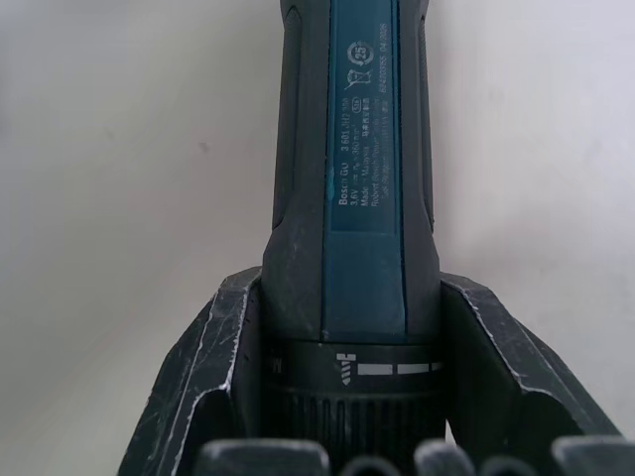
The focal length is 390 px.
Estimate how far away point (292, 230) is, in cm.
7.6
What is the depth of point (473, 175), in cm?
11.6
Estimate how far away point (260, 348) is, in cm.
7.4
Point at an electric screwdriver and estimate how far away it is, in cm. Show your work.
Position in the image: (351, 287)
Endpoints: (271, 233), (431, 232)
Apparent span = √((431 - 271)² + (233 - 232)²) = 160 px
Actual span ≈ 3.1 cm
Distance = focal length × actual span / apparent span = 390 × 3.1 / 160 = 7.6 cm
